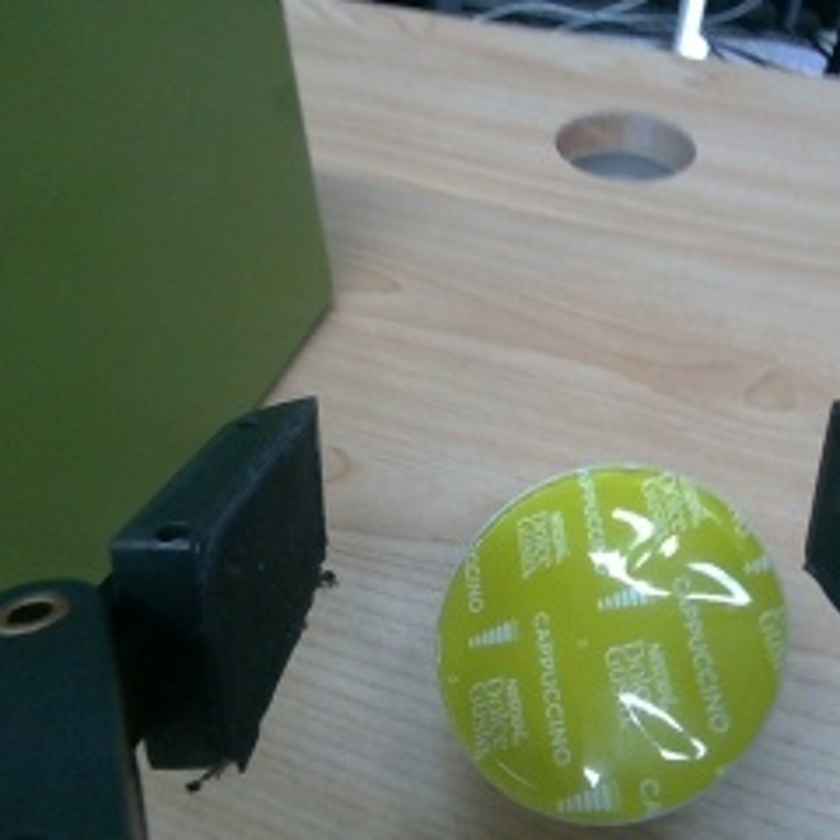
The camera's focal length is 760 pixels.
Compared to 0.033 metres, is the yellow-green pod wider?
yes
Tell me the distance from the viewpoint to the yellow-green pod.
Its depth is about 0.111 metres.
